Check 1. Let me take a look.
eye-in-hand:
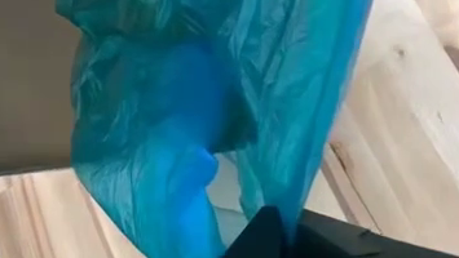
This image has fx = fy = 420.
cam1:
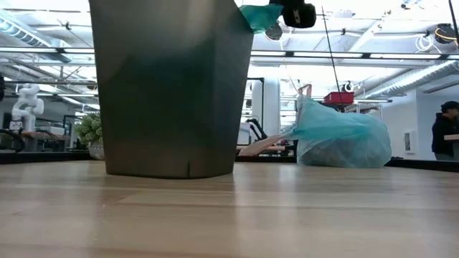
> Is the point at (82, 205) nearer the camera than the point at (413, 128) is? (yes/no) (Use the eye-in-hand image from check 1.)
no
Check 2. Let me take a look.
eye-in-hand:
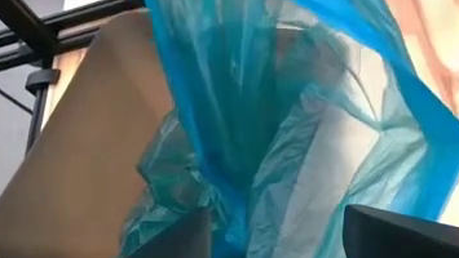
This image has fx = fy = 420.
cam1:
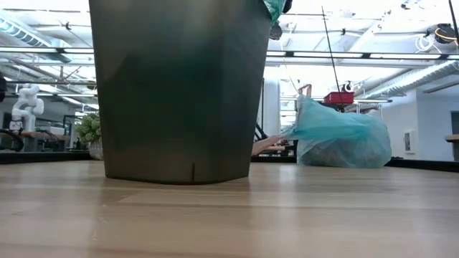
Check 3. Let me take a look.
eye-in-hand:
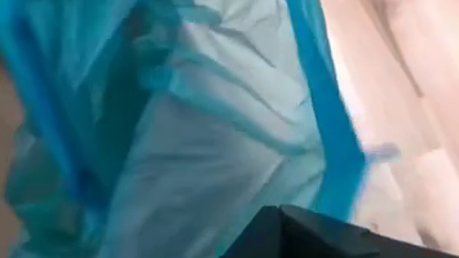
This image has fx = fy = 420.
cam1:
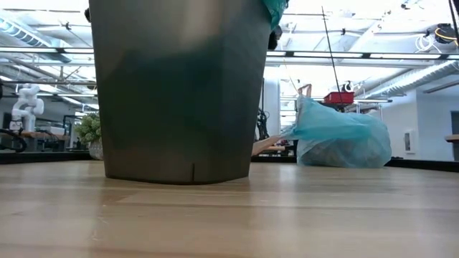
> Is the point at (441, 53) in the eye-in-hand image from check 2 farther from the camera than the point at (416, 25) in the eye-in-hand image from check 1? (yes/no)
yes
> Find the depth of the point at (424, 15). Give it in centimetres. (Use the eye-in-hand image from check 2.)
52.4 cm
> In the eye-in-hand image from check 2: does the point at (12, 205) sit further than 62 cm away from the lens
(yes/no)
no
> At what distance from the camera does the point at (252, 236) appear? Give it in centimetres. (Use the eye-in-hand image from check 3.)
8.4 cm
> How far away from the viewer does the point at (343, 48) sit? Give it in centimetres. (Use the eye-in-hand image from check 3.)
39.5 cm
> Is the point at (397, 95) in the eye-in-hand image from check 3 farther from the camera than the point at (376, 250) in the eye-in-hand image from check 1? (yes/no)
yes
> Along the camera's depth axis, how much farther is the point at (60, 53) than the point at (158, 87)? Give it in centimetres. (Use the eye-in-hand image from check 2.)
33.6 cm
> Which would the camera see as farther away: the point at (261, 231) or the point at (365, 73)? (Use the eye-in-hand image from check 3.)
the point at (365, 73)
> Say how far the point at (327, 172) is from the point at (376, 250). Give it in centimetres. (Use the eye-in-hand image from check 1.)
29.7 cm
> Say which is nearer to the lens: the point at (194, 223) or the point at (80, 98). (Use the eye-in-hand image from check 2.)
the point at (194, 223)
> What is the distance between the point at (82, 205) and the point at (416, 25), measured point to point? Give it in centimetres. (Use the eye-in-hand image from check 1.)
36.2 cm
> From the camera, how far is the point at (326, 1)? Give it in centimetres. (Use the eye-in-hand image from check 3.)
41.7 cm
